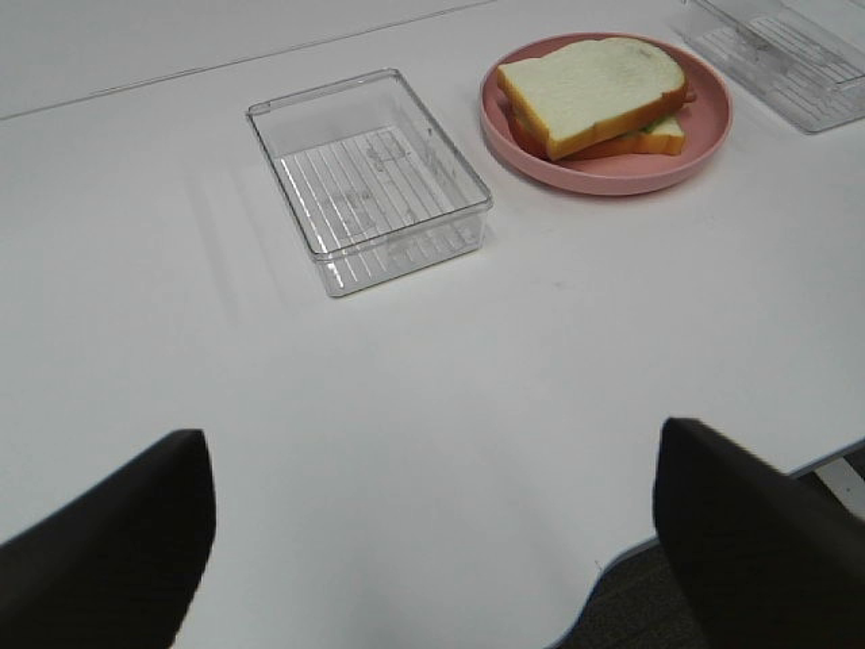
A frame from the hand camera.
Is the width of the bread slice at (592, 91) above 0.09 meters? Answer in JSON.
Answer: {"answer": true}
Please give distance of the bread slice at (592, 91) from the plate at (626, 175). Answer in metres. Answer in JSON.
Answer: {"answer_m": 0.072}
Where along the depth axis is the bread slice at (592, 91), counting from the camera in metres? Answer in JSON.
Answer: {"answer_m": 0.535}
